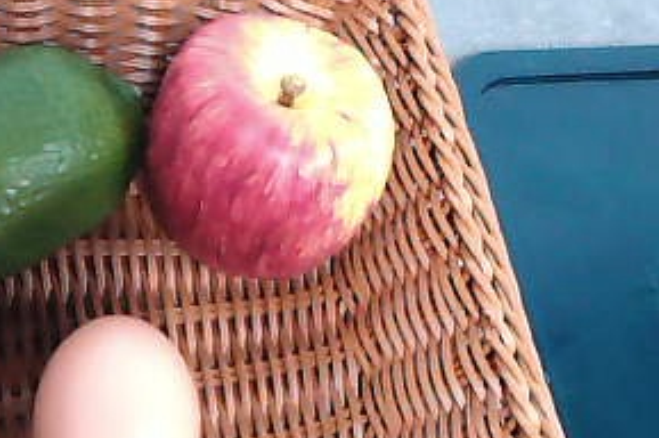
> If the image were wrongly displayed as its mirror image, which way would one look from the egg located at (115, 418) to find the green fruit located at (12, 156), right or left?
Right.
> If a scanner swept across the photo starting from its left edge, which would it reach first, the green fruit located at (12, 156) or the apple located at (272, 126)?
The green fruit.
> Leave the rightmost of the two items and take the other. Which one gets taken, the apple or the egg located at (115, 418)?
The egg.
